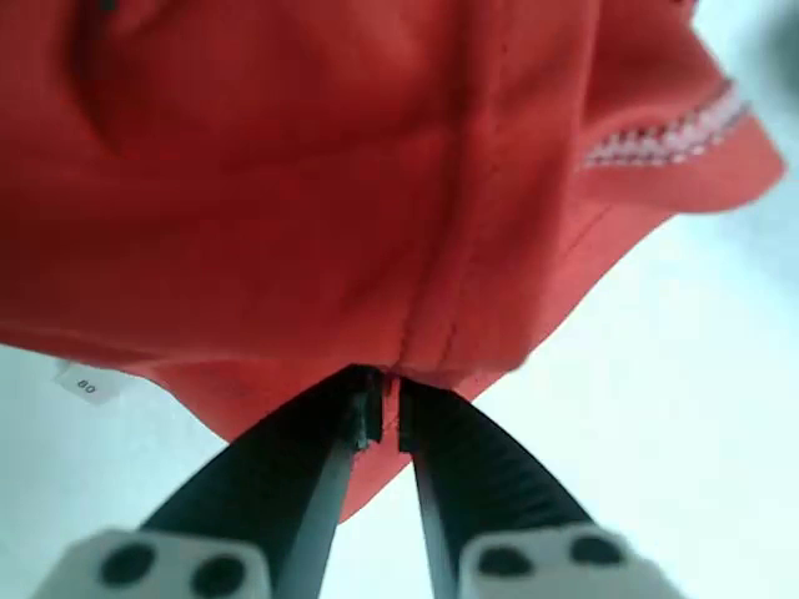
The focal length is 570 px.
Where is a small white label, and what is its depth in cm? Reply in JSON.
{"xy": [91, 386], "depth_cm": 15.3}
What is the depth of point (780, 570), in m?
0.179
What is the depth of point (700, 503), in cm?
17.1
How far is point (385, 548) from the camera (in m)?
0.171
